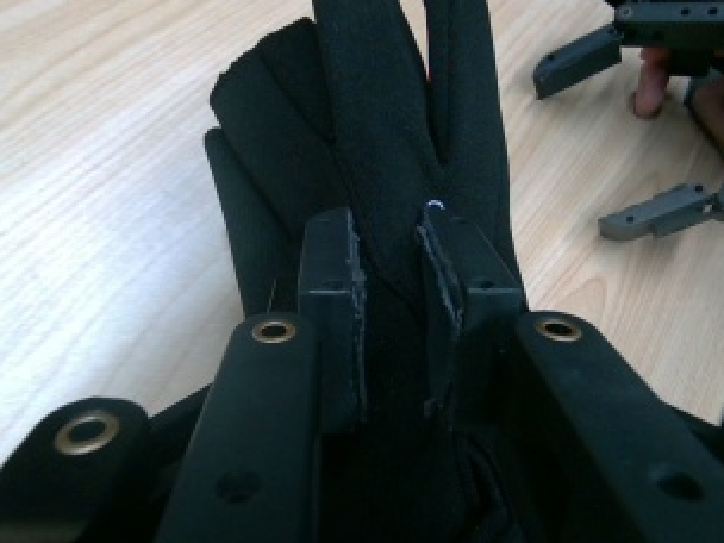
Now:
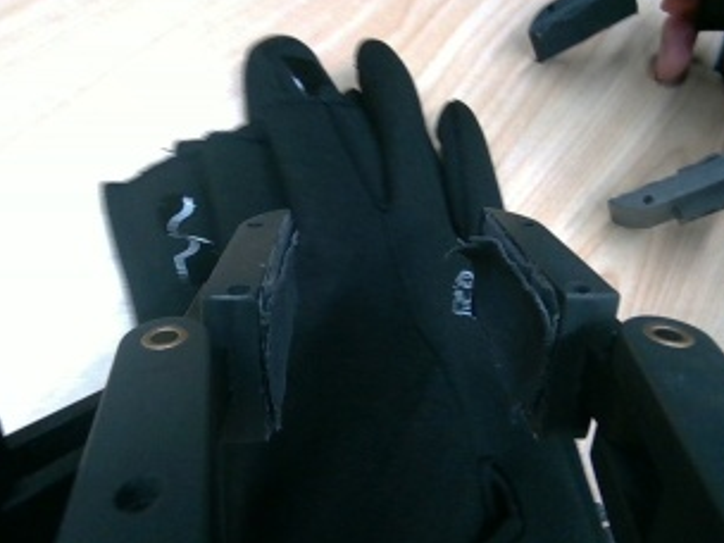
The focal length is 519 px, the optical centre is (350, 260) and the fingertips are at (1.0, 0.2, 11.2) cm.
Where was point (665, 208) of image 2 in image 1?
[643, 225]
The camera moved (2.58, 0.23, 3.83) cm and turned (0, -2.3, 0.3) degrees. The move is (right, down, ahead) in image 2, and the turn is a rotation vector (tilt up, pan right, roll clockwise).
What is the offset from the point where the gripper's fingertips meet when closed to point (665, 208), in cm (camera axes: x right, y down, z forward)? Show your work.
In image 1: (643, 225)
Lens distortion: small
Corrected for the turn = (643, 225) rotated by (0, 2.3, -0.3) degrees = (671, 223)
Shift in y = 223 − 208 = 15 px
Pixels from centre = 223 − 260 = -37 px
Depth = (focal length × move down − pixels from centre × move ahead) / shift = (519 × 0.23 − (-37) × 3.83) / 15 = (119.37 − (-141.71)) / 15 = 261.08 / 15 = 17.4 cm
Right of the camera ≈ 10.7 cm
Down from the camera ≈ -1.8 cm
Offset = (right, down, depth) − fingertips = (10.7, -1.8, 17.4) − (1.0, 0.2, 11.2) = (9.7, -2.0, 6.2) cm
Would the fingertips close on that exact spot? no
